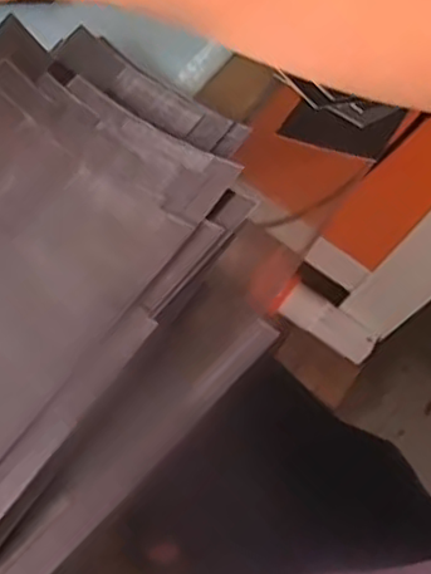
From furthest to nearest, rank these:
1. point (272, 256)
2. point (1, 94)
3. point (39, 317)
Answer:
point (272, 256), point (1, 94), point (39, 317)

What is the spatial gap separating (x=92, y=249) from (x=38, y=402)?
0.069 m

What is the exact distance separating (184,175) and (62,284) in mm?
79

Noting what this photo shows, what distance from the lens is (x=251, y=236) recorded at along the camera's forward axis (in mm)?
1110

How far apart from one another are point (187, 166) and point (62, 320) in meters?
0.097

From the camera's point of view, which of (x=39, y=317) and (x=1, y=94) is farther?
(x=1, y=94)

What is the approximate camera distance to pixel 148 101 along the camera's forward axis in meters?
0.367

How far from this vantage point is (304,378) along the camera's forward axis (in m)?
1.163

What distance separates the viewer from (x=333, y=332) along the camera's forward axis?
1135 mm

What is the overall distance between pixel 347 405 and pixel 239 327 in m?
0.891

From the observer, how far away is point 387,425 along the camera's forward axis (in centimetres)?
114.7

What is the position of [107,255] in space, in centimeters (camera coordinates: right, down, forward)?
(-4.6, -1.3, 30.9)

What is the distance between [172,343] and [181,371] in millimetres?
11

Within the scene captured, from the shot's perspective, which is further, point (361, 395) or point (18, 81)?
point (361, 395)

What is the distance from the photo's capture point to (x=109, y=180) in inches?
13.06

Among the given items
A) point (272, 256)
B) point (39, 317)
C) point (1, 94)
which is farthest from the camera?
point (272, 256)

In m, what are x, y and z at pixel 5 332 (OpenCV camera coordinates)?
(-0.085, 0.018, 0.290)

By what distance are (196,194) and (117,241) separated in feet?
0.141

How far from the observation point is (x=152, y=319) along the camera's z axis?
0.975 ft

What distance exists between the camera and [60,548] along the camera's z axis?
0.265 metres

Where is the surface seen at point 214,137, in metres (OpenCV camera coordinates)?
(-0.001, -0.074, 0.360)

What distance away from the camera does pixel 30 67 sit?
13.54 inches

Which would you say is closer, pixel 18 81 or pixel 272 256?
pixel 18 81
